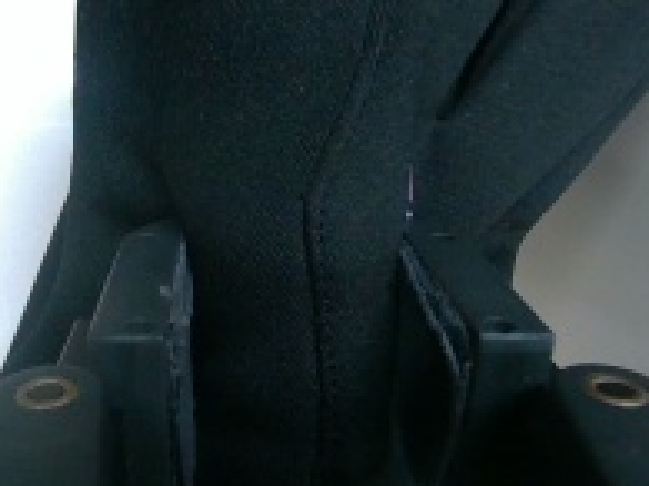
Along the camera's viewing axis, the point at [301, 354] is 91 millimetres out.
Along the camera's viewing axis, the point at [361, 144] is 89 millimetres out.
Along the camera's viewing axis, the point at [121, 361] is 72 millimetres out.
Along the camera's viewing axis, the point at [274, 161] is 88 millimetres out.
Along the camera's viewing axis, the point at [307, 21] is 87 millimetres out.
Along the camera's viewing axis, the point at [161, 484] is 75 millimetres out.
